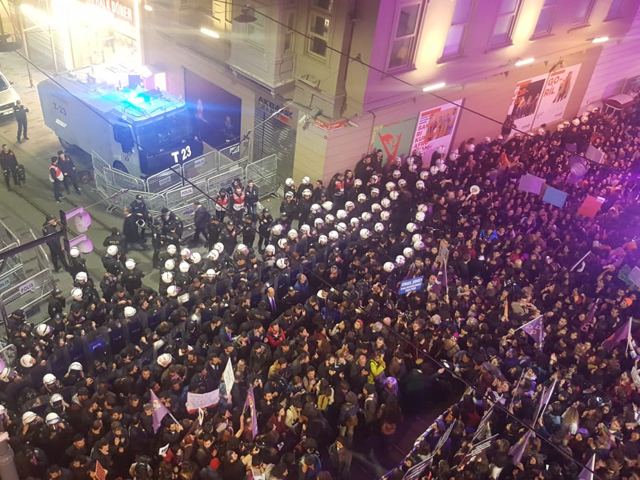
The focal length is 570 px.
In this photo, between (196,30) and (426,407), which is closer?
(426,407)

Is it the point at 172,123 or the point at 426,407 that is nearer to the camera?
the point at 426,407

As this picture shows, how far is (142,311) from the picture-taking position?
39.8 feet

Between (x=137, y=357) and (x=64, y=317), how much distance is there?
2.17 meters

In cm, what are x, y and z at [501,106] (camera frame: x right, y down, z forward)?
(710, -525, 2270)

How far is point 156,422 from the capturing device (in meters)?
9.67

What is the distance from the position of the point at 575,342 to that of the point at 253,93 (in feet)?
42.2

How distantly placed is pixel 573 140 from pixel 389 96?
8.96m

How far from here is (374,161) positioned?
18.9 metres

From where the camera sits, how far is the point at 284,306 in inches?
529

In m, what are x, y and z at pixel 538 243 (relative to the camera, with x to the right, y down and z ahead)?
(5.81, 0.09, 15.48)

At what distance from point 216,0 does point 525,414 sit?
16.0m

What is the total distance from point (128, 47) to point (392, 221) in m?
14.3

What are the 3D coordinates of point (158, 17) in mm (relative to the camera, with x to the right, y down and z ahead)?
(-6228, -8588, 21453)

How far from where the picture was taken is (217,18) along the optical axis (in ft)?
64.1

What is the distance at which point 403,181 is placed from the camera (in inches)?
692

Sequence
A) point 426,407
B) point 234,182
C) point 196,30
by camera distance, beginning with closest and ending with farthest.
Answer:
point 426,407
point 234,182
point 196,30

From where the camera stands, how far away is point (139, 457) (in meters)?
9.30

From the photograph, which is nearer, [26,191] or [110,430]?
[110,430]

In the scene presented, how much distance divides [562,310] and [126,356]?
983 cm

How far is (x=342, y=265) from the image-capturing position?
1443 cm

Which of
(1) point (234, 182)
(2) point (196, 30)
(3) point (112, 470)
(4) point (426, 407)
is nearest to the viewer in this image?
(3) point (112, 470)

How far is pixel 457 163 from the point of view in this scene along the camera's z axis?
2008 cm
